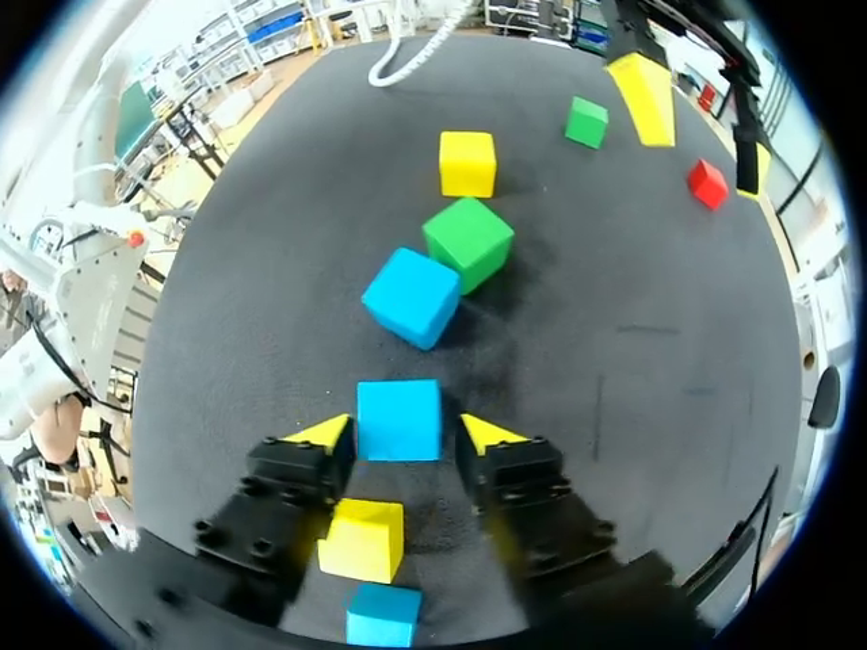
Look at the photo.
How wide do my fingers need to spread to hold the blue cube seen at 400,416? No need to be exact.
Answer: 3 cm.
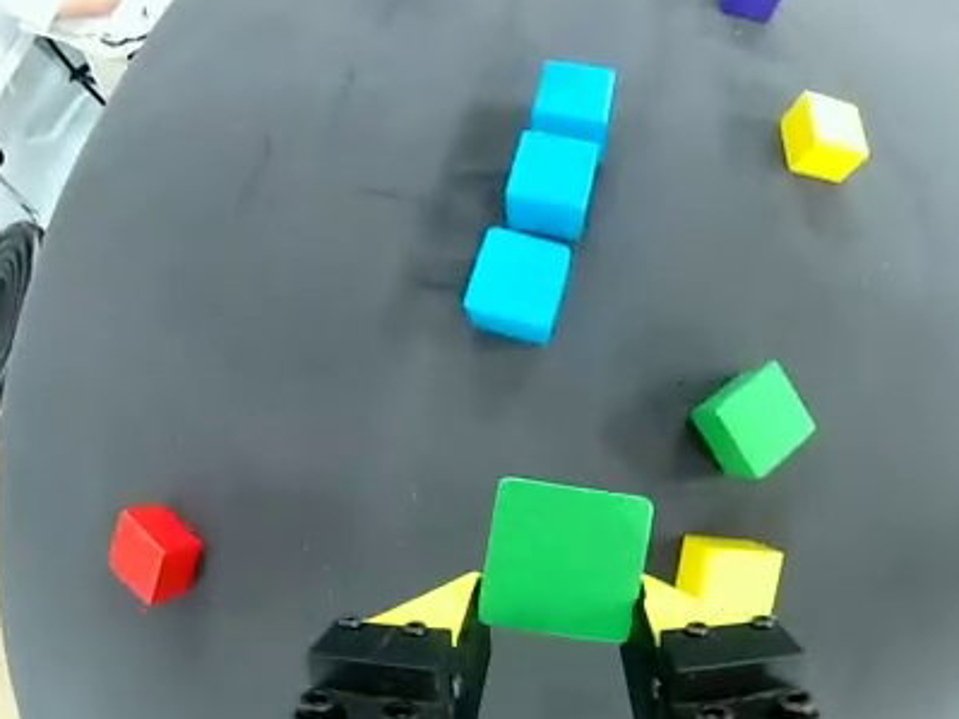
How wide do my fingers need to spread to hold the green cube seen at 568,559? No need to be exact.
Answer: 3 cm.
